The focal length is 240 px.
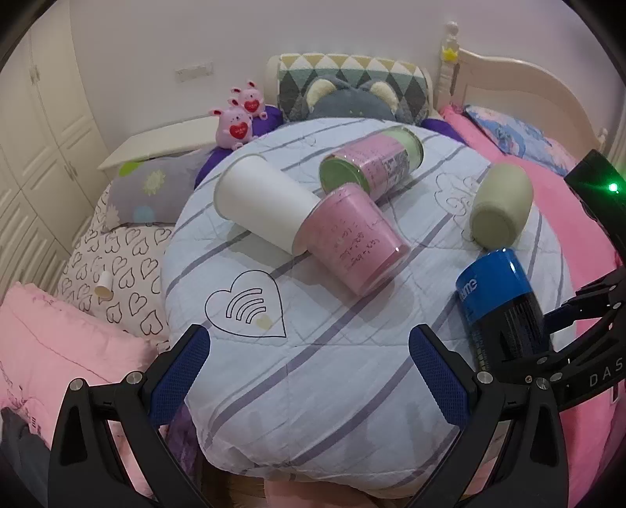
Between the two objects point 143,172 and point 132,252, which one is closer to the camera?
point 132,252

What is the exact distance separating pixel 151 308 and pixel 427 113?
52.17 inches

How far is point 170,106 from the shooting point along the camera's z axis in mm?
1072

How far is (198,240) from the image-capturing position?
0.759ft

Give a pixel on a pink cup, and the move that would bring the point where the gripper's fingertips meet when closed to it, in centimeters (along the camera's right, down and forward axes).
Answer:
[356,238], offset (3.4, -4.7, 3.0)

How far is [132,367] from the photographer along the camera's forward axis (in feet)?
1.165

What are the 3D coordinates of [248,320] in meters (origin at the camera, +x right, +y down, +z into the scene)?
(-0.046, 0.049, 0.179)

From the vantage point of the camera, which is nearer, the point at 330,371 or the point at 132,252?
the point at 330,371

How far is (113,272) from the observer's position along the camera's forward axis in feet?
2.375

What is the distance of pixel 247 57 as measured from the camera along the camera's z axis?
871mm

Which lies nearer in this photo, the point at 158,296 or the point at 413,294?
the point at 413,294

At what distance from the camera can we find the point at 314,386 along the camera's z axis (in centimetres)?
14.8

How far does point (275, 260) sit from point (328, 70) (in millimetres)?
983

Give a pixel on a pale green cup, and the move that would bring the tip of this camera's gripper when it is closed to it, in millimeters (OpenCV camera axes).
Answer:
(500, 203), offset (195, -89, 51)

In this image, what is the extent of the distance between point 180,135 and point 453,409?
138.2 cm

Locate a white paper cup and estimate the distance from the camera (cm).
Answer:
(265, 203), 18.8 cm

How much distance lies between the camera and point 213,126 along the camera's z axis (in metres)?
1.034

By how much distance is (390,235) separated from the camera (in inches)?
6.33

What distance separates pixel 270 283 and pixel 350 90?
0.881 meters

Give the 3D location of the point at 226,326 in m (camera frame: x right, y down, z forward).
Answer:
(-0.063, 0.055, 0.175)
